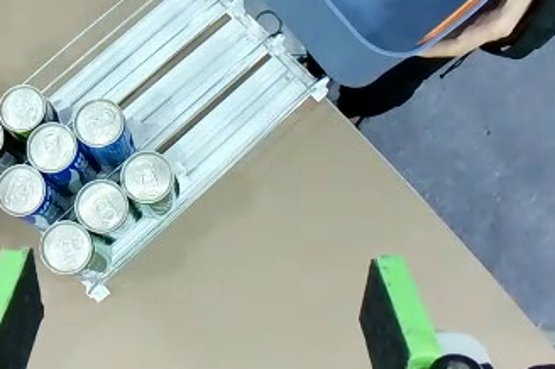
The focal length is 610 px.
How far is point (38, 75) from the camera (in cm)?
76.9
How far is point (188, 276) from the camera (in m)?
0.690
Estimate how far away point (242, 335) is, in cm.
66.9
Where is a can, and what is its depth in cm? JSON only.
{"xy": [100, 126], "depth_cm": 60.2}
